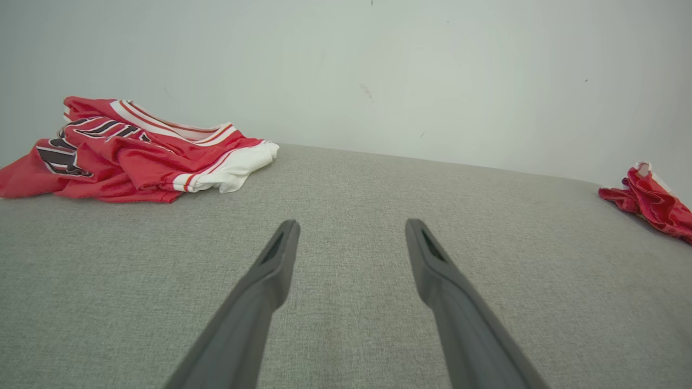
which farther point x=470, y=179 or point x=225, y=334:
point x=470, y=179
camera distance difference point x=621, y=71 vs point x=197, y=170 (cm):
35.2
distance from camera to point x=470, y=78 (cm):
62.2
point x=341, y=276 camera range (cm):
21.5
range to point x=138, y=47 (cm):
52.3
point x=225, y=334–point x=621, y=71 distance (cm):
100.2
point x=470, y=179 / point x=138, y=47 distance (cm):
68.2
